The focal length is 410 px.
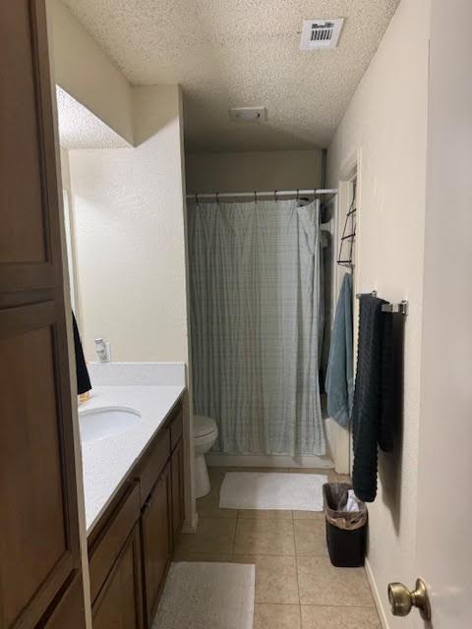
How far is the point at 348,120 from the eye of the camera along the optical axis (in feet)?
7.80

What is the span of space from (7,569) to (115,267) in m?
1.77

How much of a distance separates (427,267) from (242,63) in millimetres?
1621

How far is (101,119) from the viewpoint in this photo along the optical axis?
175cm

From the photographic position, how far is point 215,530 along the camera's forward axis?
7.86ft

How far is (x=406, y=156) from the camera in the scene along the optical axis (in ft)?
4.59

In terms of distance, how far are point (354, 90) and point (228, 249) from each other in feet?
4.06

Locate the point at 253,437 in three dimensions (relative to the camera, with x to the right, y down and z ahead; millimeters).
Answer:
(129, 927, 3072)

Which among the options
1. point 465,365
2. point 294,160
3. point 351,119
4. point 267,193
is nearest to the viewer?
point 465,365

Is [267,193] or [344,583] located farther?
[267,193]

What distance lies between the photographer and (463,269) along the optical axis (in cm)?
57

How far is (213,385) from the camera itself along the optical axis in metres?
3.04

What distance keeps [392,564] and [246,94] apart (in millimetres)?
2338

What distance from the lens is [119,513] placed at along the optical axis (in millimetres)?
1287

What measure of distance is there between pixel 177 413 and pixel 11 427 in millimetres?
1530

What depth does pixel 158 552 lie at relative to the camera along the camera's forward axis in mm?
1762

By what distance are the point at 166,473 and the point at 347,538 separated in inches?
38.0

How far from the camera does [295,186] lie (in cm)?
340

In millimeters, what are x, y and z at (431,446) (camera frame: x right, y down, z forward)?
(331, 224, 694)

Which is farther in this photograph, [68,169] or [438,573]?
[68,169]

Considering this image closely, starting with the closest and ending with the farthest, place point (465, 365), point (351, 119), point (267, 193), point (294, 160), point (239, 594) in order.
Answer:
1. point (465, 365)
2. point (239, 594)
3. point (351, 119)
4. point (267, 193)
5. point (294, 160)

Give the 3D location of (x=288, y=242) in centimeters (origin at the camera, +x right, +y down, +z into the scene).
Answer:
(37, -51, 287)
